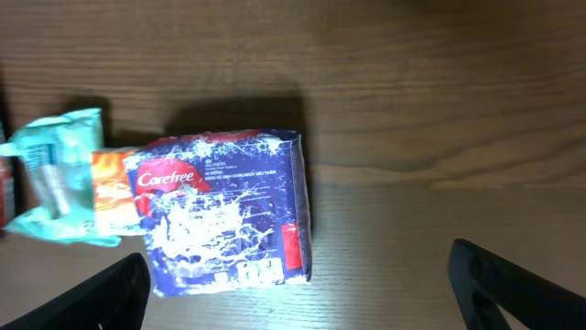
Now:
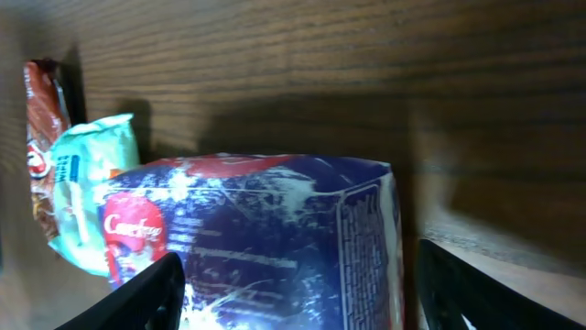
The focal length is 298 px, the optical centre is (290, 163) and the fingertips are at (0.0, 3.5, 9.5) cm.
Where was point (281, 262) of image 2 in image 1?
[269, 172]
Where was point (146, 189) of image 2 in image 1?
[175, 154]
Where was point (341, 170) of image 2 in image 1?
[285, 135]
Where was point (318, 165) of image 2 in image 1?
[274, 132]
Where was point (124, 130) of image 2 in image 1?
[95, 121]
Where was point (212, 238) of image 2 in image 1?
[232, 169]
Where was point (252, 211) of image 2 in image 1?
[253, 153]
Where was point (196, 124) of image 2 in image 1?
[162, 115]
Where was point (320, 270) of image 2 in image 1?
[285, 171]
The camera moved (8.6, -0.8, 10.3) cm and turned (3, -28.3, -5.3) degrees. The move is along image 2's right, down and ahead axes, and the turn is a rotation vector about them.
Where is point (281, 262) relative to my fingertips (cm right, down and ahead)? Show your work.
Match in image 1: (269, 172)
Lens distortion: small
With the camera's turn undone = (269, 172) rotated by (-3, 28.3, 5.3) degrees = (423, 195)
Parallax in x = 423 - 281 = 142 px
Pixels from centre = 423 - 290 = 133 px
Depth = (focal length × move right - pixels from centre × move ahead) / parallax = (298 × 8.6 - 133 × 10.3) / 142 = (2562.8 - 1369.9) / 142 = 1192.9 / 142 = 8.4 cm
Right of the camera = (x - centre x) × depth / focal length = (281 - 290) × 8.4 / 298 = -0.3 cm
Down from the camera = (y - centre y) × depth / focal length = (262 - 163) × 8.4 / 298 = 2.8 cm
Offset = (right, down, depth) - fingertips = (-0.3, 2.8, 8.4) - (0.0, 3.5, 9.5) = (-0.3, -0.7, -1.1) cm
Between the fingers? maybe
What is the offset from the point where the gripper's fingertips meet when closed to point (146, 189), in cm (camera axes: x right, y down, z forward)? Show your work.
Match in image 1: (175, 154)
Lens distortion: small
With the camera's turn undone = (175, 154) rotated by (-3, 28.3, 5.3) degrees = (328, 167)
Parallax in x = 328 - 146 = 182 px
Pixels from centre = 328 - 290 = 38 px
Depth = (focal length × move right - pixels from centre × move ahead) / parallax = (298 × 8.6 - 38 × 10.3) / 182 = (2562.8 - 391.4) / 182 = 2171.4 / 182 = 11.9 cm
Right of the camera = (x - centre x) × depth / focal length = (146 - 290) × 11.9 / 298 = -5.8 cm
Down from the camera = (y - centre y) × depth / focal length = (189 - 163) × 11.9 / 298 = 1.0 cm
Offset = (right, down, depth) - fingertips = (-5.8, 1.0, 11.9) - (0.0, 3.5, 9.5) = (-5.8, -2.5, 2.4) cm
Between the fingers? no
